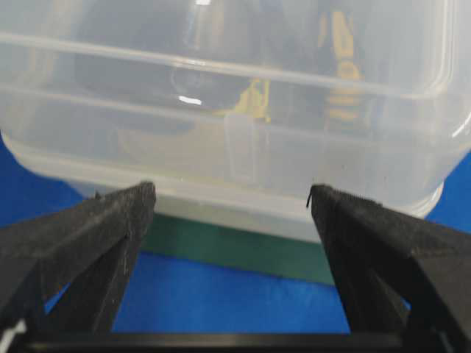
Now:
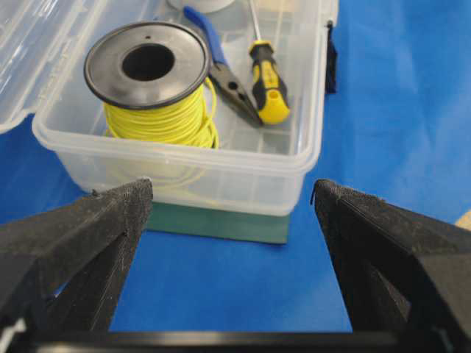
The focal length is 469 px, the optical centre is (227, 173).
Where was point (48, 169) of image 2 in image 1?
hidden
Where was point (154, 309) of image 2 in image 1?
out of view
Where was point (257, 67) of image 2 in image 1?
[324, 21]
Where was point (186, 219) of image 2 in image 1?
[225, 246]
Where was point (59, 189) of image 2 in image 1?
[61, 194]
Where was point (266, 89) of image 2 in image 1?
[338, 60]
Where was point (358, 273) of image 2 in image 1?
on the gripper
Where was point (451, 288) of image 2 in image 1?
on the gripper
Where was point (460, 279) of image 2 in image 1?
on the gripper
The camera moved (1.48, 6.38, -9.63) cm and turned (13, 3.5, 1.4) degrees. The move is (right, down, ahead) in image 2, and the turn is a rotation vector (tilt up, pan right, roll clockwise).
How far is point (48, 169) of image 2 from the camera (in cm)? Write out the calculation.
Match in image 1: hidden, so can't triangulate
Depth: about 36.7 cm
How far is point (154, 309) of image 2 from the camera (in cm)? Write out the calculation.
Match in image 1: out of view, so can't triangulate
Depth: about 30.1 cm
